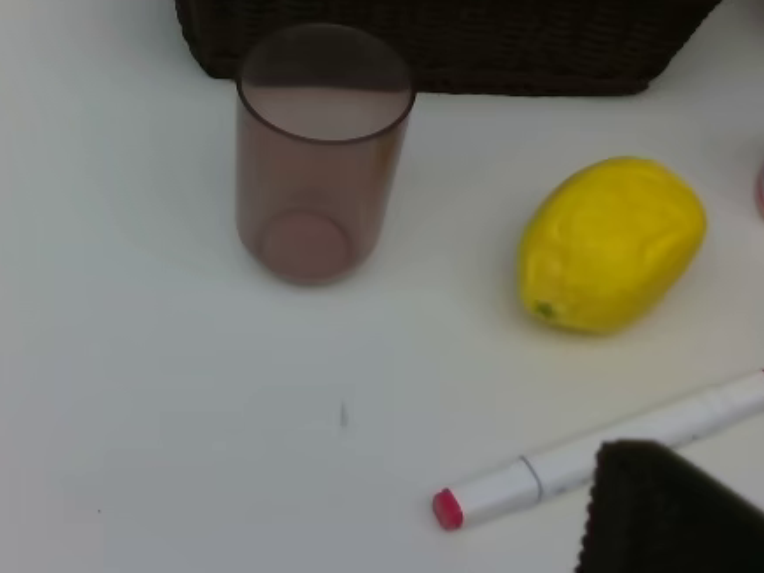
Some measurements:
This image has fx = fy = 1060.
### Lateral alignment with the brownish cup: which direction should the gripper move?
Right.

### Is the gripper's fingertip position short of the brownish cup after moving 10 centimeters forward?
Yes.

